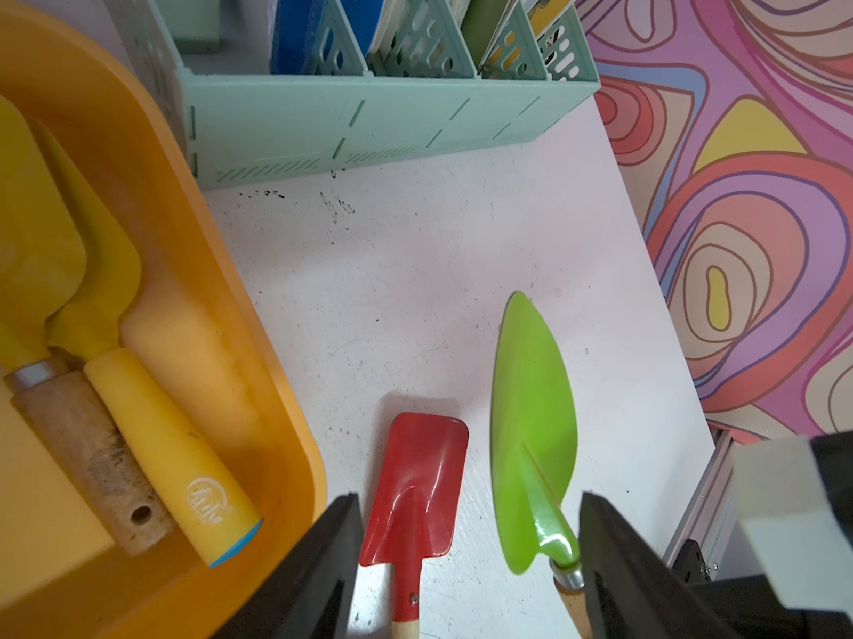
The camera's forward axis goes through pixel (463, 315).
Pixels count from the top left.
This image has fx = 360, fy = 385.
Where would the yellow handle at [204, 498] be in the camera's coordinate system (x forward, y left, z up)? Give x, y, z in cm. -> (15.6, 11.5, -7.6)
